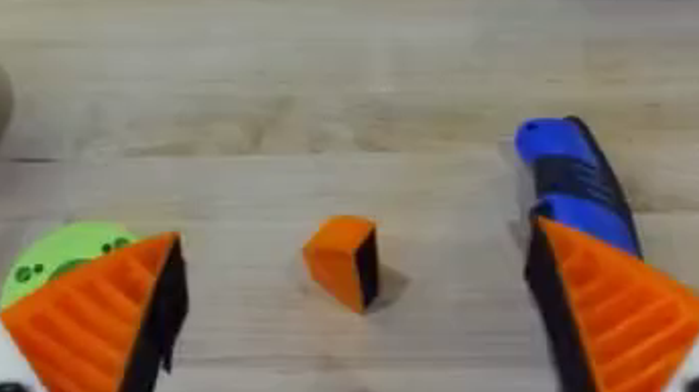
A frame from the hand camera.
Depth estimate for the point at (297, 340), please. 16.5 in
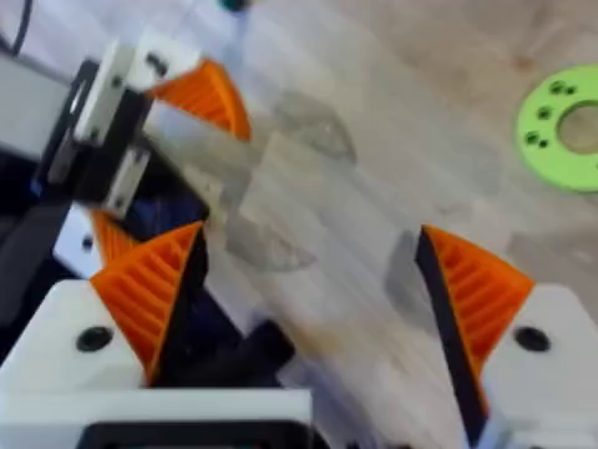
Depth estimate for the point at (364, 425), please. 16.4 in
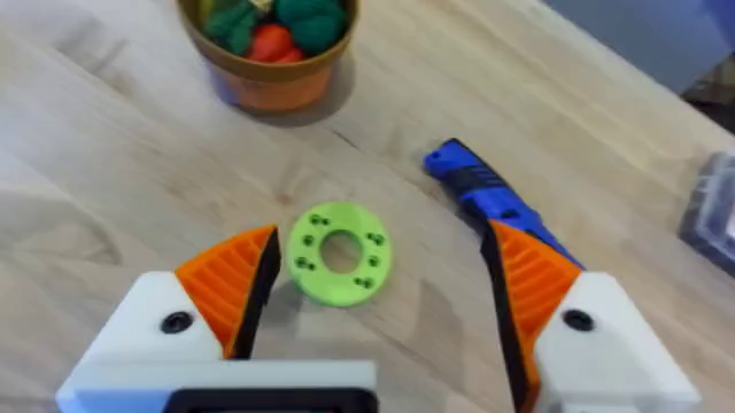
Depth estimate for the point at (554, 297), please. 5.2 in
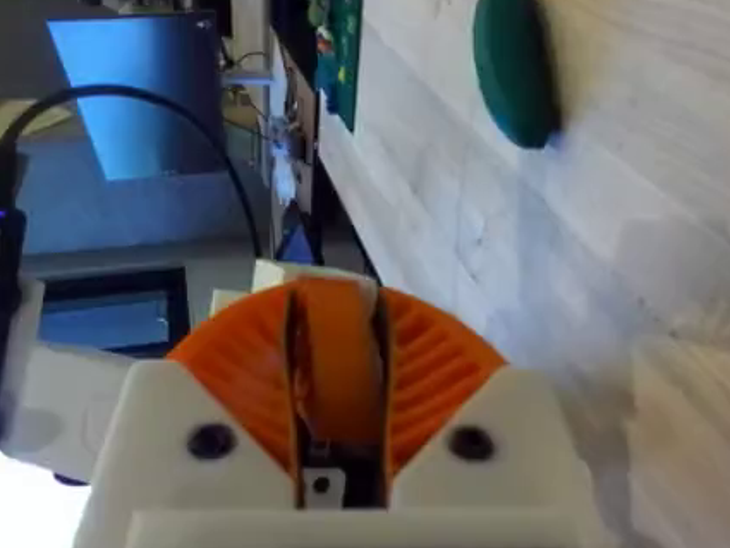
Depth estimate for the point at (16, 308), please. 11.6 in
